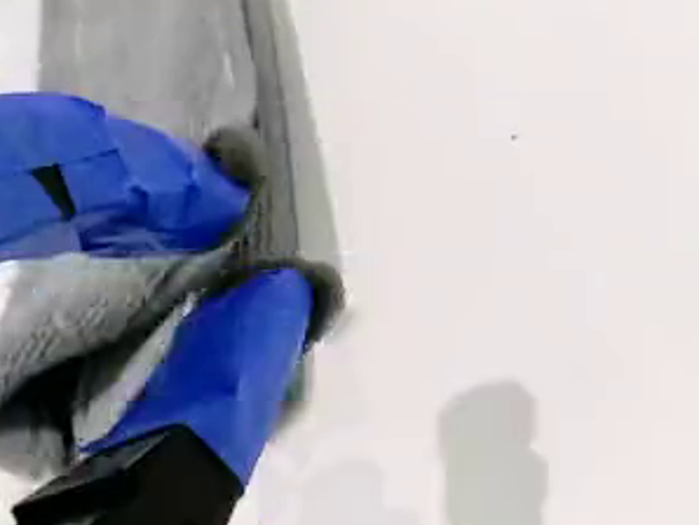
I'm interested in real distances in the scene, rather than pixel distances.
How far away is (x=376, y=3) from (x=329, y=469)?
0.106 meters

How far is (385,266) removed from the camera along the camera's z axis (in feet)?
0.679

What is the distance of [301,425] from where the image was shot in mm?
212

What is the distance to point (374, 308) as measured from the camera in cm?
20.6

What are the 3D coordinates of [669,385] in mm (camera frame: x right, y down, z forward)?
(46, 18, 153)

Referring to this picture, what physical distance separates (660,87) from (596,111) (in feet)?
0.040

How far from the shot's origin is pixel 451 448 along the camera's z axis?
180 mm

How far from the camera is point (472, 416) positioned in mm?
179

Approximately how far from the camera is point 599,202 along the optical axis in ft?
0.565

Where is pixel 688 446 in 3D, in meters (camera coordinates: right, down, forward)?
(0.047, 0.025, 0.148)

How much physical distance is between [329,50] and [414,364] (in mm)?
89

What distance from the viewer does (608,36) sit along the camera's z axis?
0.182 meters

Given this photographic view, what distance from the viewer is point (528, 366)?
173mm

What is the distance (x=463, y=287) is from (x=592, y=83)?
43 millimetres

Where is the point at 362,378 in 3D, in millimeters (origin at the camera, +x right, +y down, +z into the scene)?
(2, 22, 202)

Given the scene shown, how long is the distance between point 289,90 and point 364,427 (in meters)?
0.092

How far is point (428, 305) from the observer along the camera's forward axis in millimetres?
195

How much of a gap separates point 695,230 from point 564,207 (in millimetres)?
26
